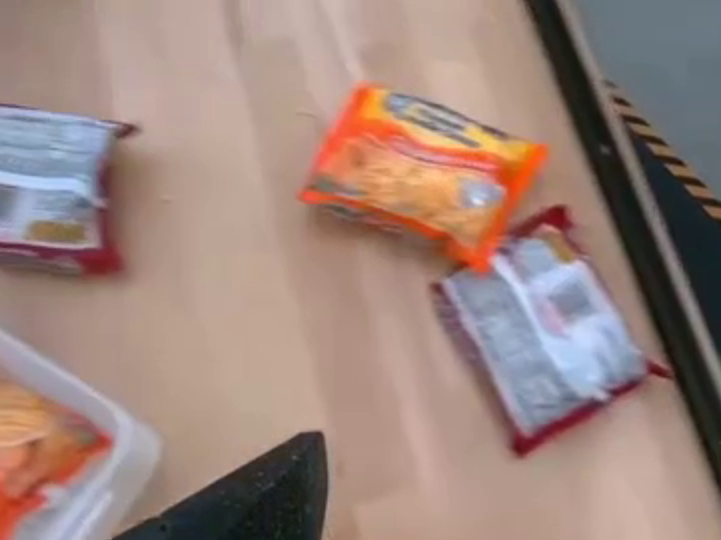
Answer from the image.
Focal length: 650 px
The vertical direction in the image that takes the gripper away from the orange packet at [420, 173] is down.
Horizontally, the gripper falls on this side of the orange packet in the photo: right
